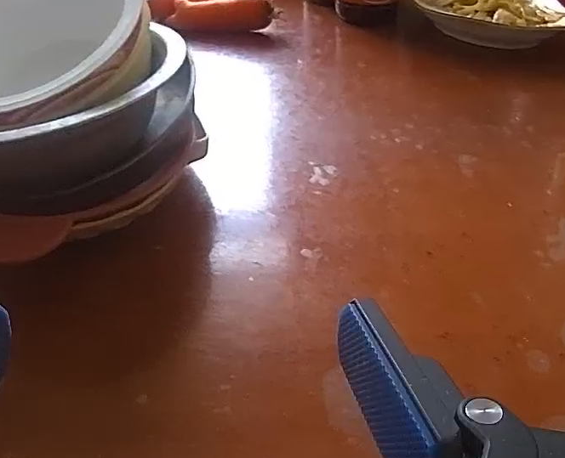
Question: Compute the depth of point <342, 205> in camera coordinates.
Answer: About 10.0 in

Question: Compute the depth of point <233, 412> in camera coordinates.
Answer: About 6.6 in

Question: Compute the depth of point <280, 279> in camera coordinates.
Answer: About 8.5 in

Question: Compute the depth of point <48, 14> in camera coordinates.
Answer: About 8.9 in

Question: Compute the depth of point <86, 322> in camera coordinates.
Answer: About 7.7 in

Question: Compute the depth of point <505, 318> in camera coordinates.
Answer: About 7.8 in

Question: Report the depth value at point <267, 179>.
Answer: About 10.6 in

